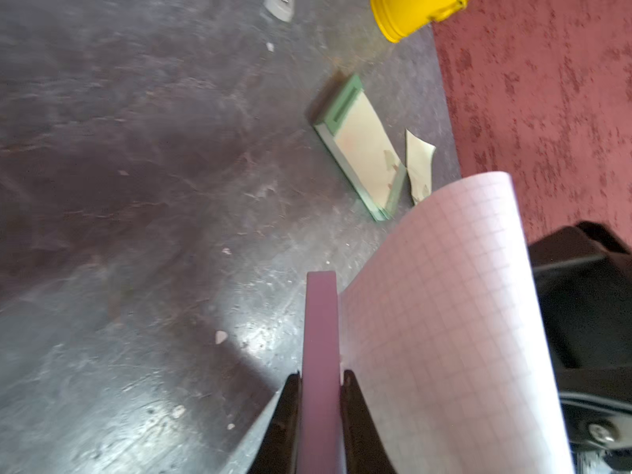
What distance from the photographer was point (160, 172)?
179mm

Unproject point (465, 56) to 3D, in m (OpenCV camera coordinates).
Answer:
(0.320, -0.361, 0.561)

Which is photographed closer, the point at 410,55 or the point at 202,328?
the point at 202,328

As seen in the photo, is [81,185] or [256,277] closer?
[81,185]

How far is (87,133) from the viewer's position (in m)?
0.154

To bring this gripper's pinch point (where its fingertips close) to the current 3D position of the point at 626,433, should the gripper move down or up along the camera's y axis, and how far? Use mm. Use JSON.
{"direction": "down", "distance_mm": 25}

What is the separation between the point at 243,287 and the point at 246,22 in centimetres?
21.3

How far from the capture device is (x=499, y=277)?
9.0 cm

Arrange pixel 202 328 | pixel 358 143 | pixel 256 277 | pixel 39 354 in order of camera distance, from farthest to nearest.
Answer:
pixel 358 143, pixel 256 277, pixel 202 328, pixel 39 354

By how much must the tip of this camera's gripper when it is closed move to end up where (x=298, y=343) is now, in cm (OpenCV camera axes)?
(-1.8, 4.3, 15.4)

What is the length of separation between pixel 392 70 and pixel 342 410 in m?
0.453

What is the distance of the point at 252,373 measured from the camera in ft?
0.710

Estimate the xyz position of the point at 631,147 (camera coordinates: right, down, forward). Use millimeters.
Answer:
(560, -149, 463)

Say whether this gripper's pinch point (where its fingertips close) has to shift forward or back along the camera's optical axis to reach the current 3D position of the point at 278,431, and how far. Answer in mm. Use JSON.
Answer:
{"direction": "back", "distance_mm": 28}

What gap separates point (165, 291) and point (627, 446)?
0.799 ft

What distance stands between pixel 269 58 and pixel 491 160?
573mm

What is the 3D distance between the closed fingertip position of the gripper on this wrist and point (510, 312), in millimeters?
68

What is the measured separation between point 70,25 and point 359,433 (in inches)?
9.19

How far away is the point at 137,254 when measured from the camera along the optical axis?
16.8cm

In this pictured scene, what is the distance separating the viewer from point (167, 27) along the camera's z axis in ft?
0.614

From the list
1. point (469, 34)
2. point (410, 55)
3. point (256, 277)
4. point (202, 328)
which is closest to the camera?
point (202, 328)

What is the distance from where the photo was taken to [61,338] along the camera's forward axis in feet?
0.467

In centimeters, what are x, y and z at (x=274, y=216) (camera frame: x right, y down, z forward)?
(-3.7, -1.7, 24.1)

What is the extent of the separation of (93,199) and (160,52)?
0.104 m

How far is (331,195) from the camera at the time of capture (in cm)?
29.5

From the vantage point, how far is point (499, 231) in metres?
0.096

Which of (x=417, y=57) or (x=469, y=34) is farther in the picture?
(x=469, y=34)
